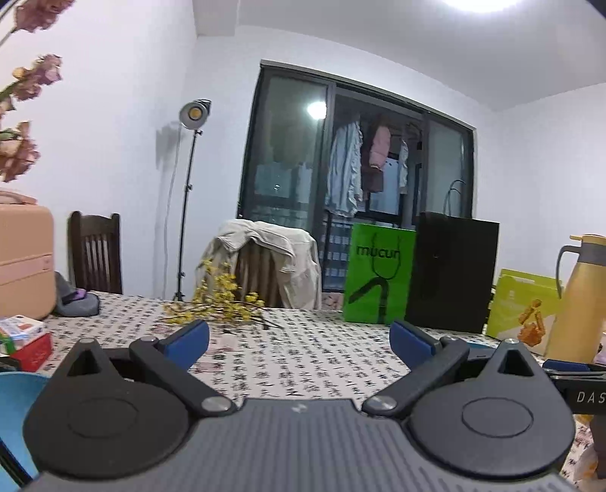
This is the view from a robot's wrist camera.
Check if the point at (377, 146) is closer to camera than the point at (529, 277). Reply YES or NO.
NO

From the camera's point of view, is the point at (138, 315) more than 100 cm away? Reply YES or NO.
NO

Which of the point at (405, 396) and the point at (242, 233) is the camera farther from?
the point at (242, 233)

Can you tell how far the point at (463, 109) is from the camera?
253 cm

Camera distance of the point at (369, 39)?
207 cm

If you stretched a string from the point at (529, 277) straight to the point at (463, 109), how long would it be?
285 cm

